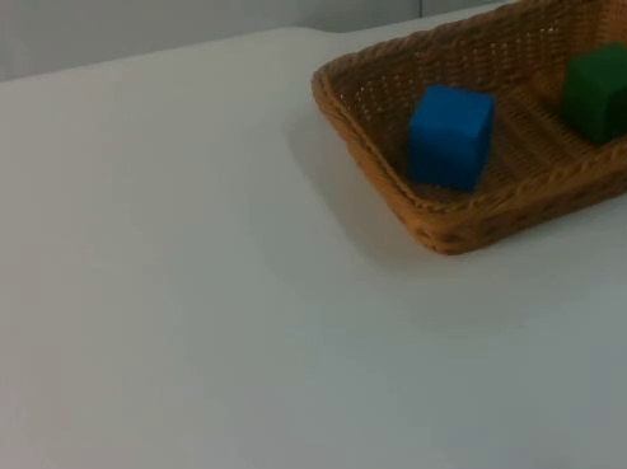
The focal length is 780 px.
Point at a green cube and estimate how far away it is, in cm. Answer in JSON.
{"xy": [608, 94], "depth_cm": 56.8}
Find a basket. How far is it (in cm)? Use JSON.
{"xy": [510, 51], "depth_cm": 64.3}
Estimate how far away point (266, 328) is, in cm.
50.4
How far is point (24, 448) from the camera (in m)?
0.445
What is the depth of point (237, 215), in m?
0.571
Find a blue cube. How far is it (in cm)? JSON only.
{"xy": [450, 126], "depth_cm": 54.0}
